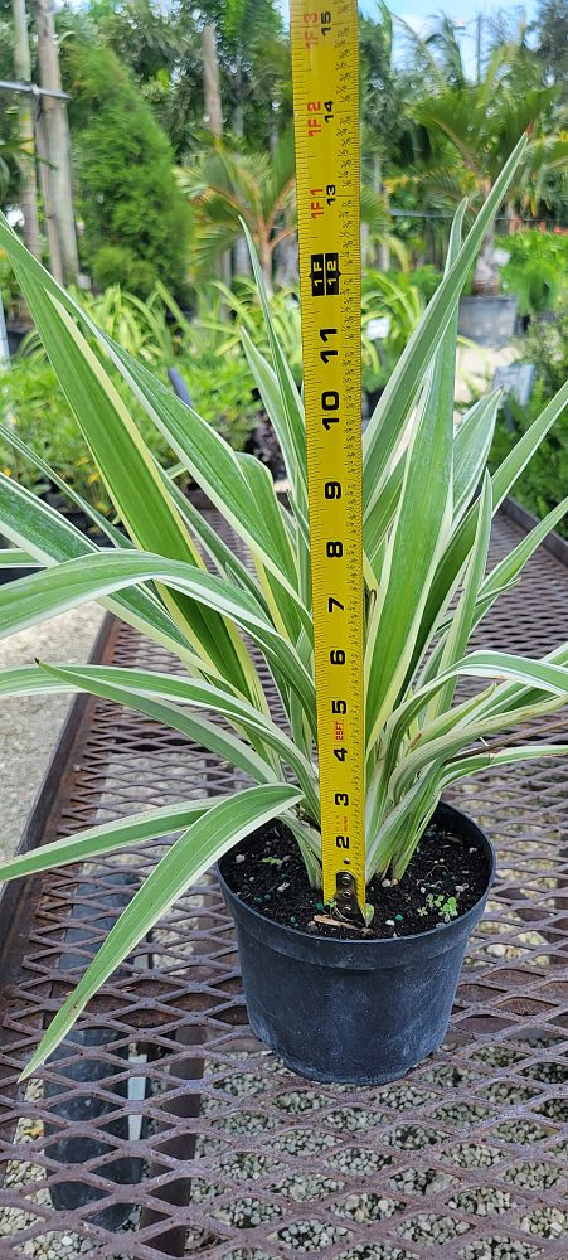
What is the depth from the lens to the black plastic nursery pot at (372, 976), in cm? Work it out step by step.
Opposite edges: (458, 811), (293, 1071)
Actual span across the line of sight ≈ 22.0 cm
Span in the image = sqrt((458 - 293)^2 + (1071 - 811)^2) = 308 px
Focal length ≈ 900 px
Distance = focal length * actual span / span in the image = 900 * 22.0 / 308 = 64.3 cm
